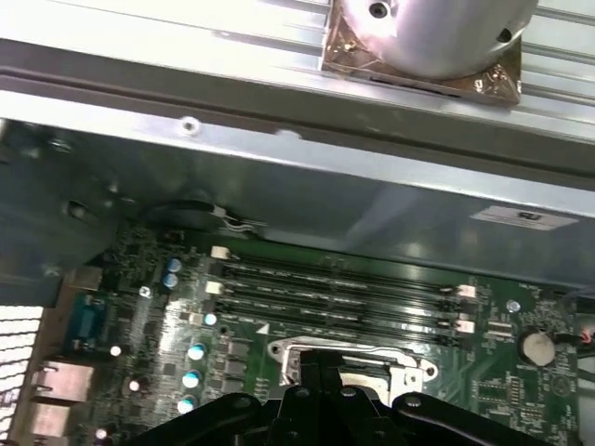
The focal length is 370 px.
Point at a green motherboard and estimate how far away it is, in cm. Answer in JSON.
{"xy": [201, 316], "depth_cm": 21.6}
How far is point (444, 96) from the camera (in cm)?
28.9
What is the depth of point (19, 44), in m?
0.085
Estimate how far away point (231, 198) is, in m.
0.172
